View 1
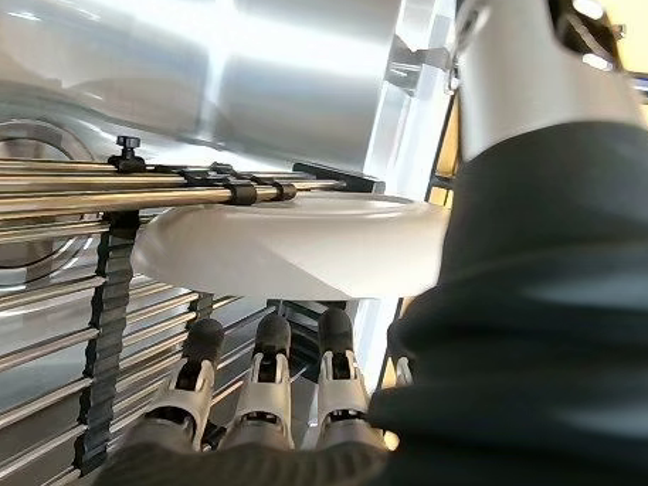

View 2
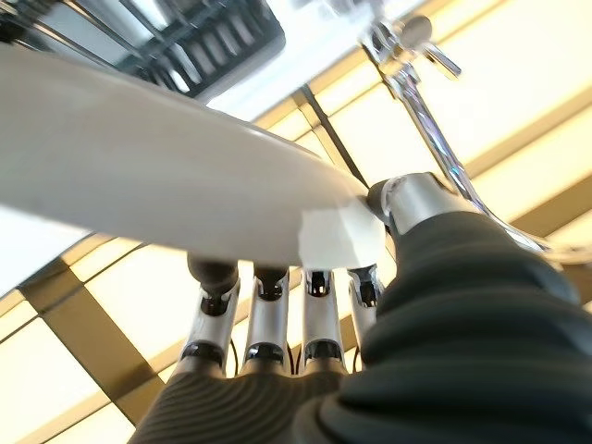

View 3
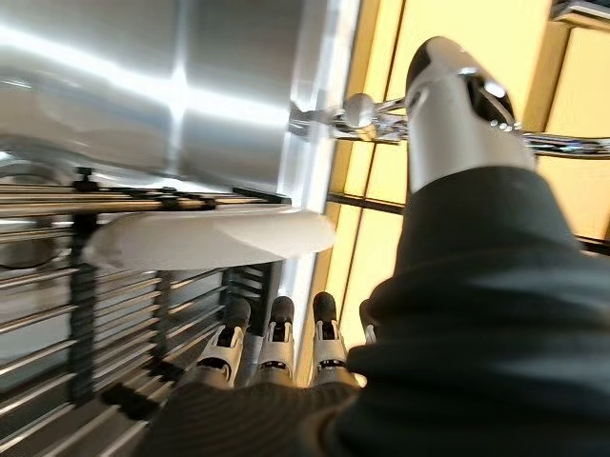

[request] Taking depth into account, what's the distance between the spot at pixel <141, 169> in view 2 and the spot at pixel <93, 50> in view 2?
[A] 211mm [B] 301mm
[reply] B
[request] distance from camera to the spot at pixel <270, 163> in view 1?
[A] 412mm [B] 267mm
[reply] A
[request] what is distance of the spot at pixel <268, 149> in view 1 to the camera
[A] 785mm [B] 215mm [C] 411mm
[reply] C
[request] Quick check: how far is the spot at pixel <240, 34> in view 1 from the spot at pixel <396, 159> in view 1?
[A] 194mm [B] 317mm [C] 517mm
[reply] A
